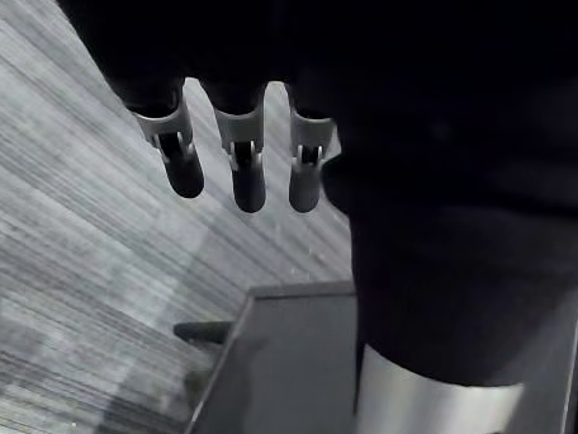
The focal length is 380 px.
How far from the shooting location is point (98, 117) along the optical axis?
2.179 feet

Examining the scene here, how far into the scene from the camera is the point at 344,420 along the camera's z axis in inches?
11.08

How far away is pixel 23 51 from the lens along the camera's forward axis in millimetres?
613

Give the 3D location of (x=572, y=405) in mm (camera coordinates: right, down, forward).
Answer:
(149, 99, 179)

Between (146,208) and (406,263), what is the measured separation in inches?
26.75

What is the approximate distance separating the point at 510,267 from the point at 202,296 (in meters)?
0.702

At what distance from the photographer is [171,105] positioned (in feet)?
0.354

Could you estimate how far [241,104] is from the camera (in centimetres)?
10.8

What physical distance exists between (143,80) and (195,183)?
118 millimetres

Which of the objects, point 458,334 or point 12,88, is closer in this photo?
point 458,334

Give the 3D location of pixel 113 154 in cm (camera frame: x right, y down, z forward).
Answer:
(-28.8, -10.1, 66.6)

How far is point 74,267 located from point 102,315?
0.086 metres

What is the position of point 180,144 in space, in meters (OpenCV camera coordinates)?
(-0.037, -0.025, 0.138)

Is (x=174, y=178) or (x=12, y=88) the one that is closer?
(x=174, y=178)

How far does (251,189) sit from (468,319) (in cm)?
13.8

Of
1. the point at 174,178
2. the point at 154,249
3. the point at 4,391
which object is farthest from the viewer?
the point at 154,249

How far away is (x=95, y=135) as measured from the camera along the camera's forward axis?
65.6 centimetres

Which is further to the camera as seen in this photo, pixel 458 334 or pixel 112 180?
pixel 112 180

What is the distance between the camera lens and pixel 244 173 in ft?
0.557

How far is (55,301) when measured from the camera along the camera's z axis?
0.584 meters

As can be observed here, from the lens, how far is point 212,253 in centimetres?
73.3

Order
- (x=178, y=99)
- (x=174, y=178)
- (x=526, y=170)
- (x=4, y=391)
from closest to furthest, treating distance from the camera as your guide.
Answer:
(x=526, y=170), (x=178, y=99), (x=174, y=178), (x=4, y=391)
